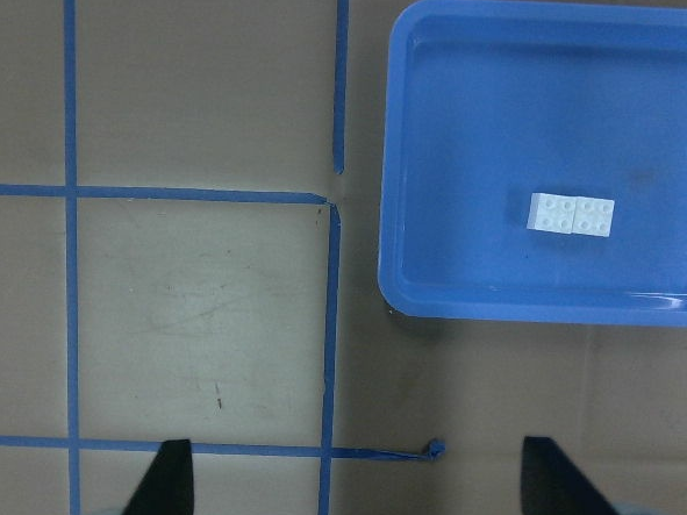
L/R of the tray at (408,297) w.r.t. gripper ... Right.
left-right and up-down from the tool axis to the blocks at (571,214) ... Right 21 cm, then up 6 cm.
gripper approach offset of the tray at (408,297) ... 31 cm.
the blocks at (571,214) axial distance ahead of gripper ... 31 cm.
